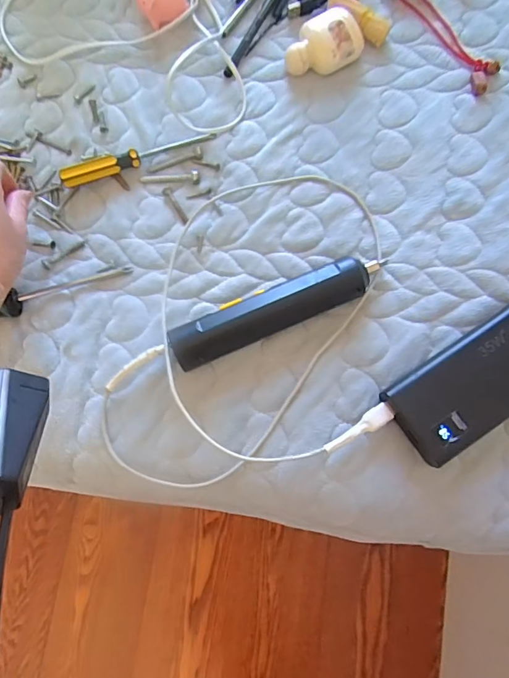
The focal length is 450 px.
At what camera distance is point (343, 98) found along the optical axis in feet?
1.372

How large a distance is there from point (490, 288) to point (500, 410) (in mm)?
102

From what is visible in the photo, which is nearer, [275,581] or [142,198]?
[142,198]

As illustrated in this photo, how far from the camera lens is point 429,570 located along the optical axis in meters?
0.755

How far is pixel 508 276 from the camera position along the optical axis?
371 millimetres

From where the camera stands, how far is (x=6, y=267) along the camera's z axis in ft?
0.987

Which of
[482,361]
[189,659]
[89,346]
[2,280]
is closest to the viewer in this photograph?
[2,280]

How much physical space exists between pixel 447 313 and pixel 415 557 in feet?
1.852

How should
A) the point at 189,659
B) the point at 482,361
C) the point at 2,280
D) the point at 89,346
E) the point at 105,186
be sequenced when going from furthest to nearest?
the point at 189,659, the point at 105,186, the point at 89,346, the point at 482,361, the point at 2,280

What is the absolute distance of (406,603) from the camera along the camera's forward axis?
747 millimetres

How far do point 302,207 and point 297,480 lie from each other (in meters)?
0.229

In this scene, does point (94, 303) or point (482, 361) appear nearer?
point (482, 361)

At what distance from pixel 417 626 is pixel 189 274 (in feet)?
2.364

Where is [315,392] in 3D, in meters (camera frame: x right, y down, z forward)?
(0.049, 0.042, 0.354)

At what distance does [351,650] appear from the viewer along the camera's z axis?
73.1 centimetres

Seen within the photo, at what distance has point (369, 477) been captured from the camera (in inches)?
13.40

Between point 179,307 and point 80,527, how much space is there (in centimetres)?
55.6

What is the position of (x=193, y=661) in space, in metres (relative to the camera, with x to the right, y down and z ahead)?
(-0.099, 0.519, 0.719)

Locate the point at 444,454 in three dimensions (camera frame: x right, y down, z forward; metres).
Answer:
(0.136, 0.083, 0.321)

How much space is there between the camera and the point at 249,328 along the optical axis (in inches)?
13.46

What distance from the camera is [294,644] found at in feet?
2.391

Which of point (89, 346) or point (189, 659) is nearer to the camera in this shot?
point (89, 346)

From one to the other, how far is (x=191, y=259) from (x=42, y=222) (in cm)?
13.8
